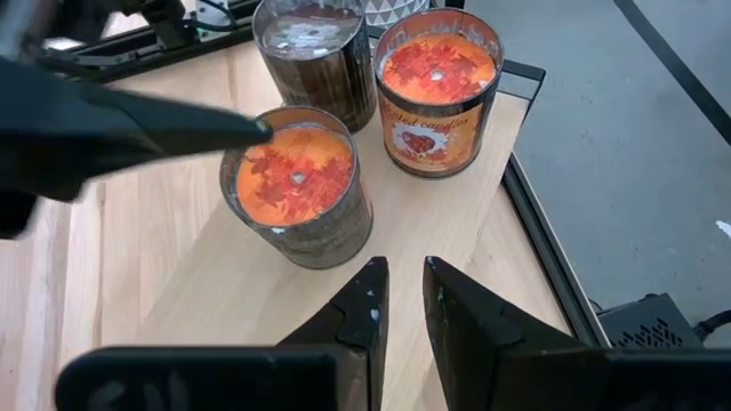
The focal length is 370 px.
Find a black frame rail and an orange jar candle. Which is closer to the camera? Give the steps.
Black frame rail: pixel (128, 55), depth ≈ 55.3 cm
Orange jar candle: pixel (290, 180), depth ≈ 19.8 cm
Compare the depths: 19.8 < 55.3
Answer: orange jar candle
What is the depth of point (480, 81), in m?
0.22
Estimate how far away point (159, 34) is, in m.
0.54
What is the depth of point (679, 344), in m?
0.59
